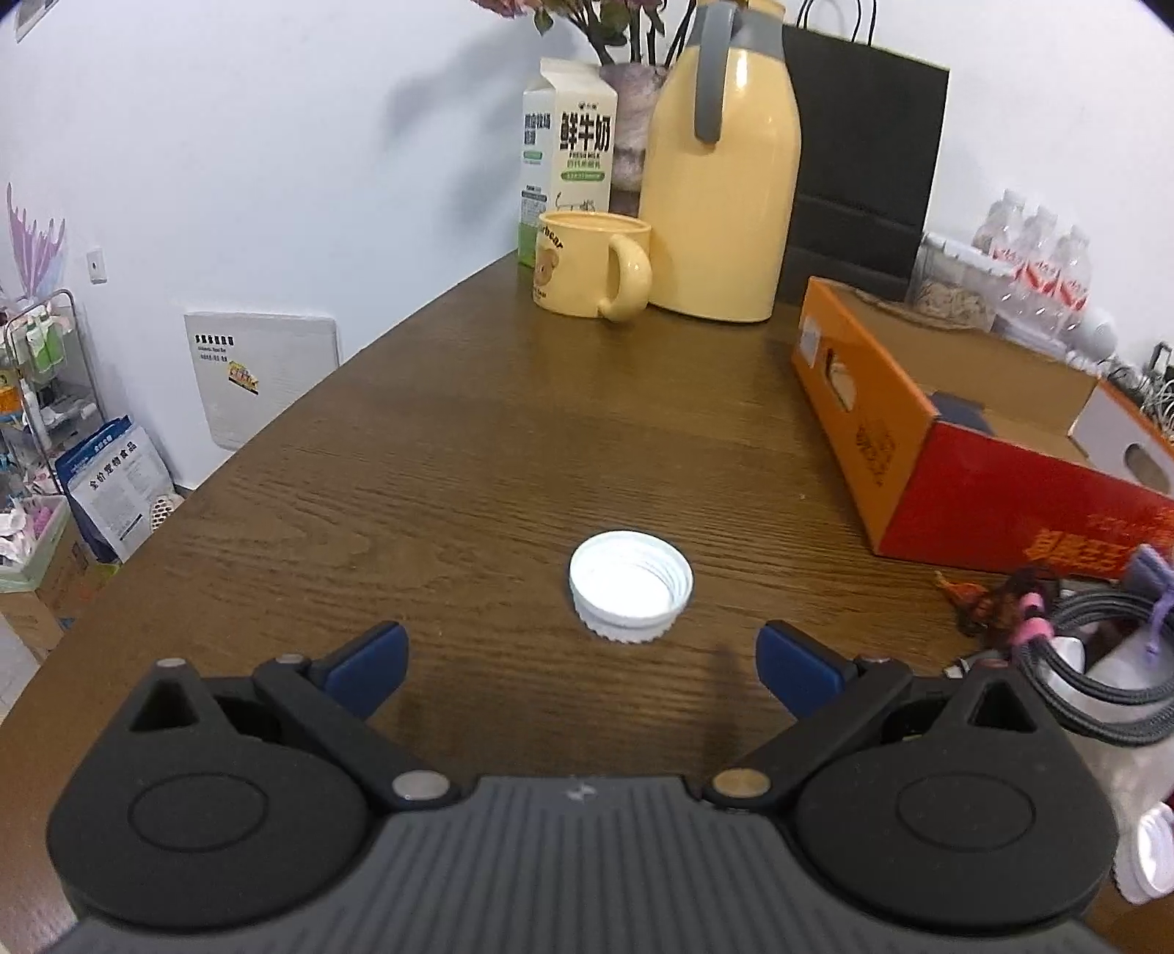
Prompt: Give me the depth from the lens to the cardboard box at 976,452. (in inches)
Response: 7.1 in

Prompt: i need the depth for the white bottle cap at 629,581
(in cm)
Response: 17.8 cm

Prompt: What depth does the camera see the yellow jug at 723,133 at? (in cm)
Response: 35.4 cm

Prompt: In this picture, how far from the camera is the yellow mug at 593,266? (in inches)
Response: 15.5 in

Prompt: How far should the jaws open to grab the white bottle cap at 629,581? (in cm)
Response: 4.1 cm

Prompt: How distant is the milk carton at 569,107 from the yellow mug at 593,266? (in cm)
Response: 19.5 cm

